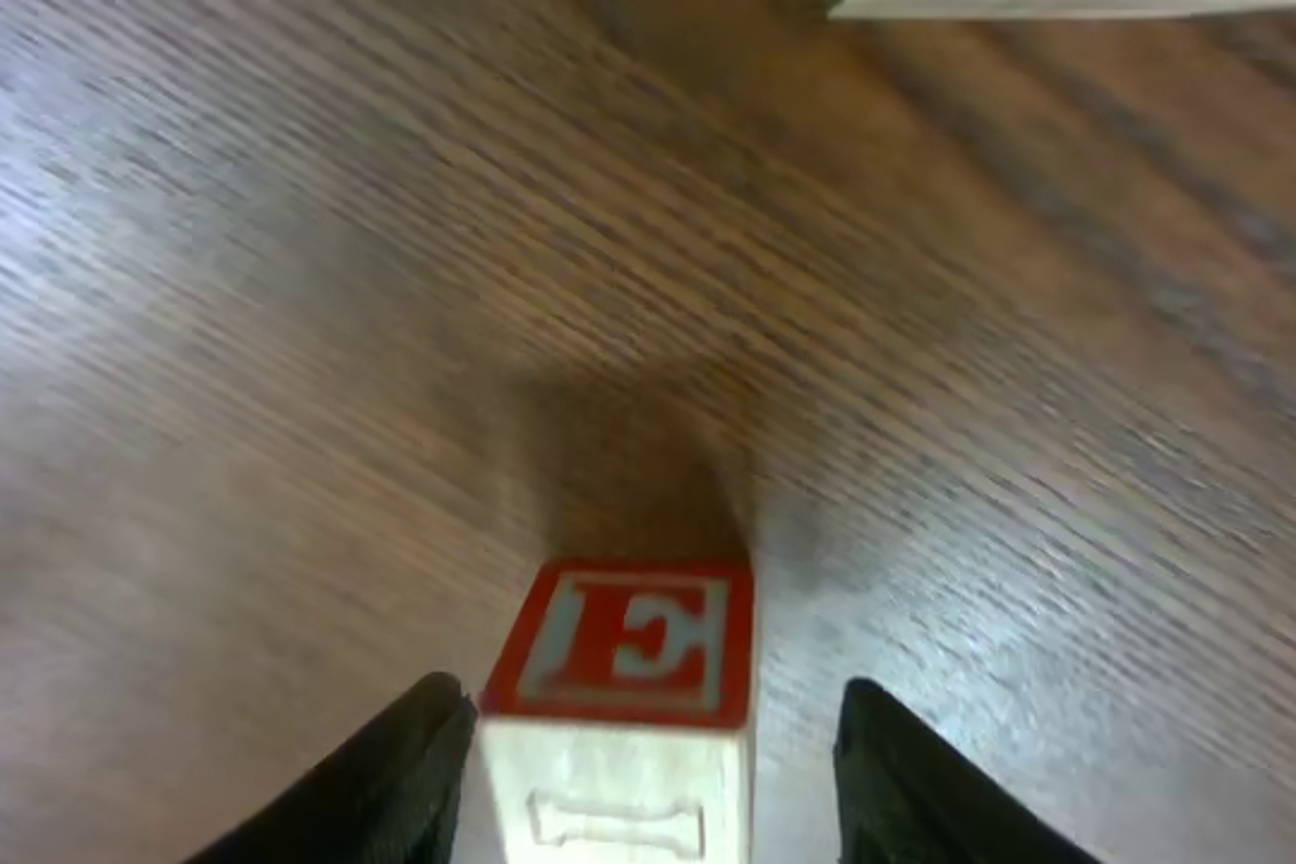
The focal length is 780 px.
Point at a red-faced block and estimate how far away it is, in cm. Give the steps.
Position in the image: (618, 697)
Endpoints: (483, 712), (750, 712)
Size in the image = 750 - 483 = 267 px
Physical size: about 2.8 cm
Distance = focal length * physical size / size in the image = 780 * 2.8 / 267 = 8.2 cm
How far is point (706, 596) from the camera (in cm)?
10.0
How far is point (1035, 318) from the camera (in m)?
0.087
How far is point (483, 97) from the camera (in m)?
0.085
